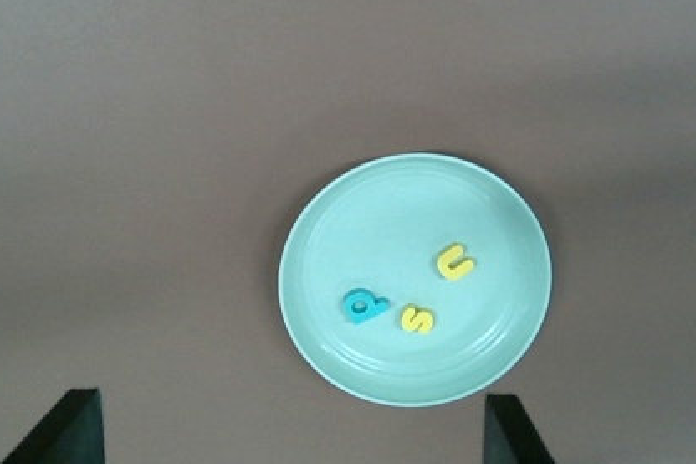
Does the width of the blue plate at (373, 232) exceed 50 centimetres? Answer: nope
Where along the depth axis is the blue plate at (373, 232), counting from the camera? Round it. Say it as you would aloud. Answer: forty-eight centimetres
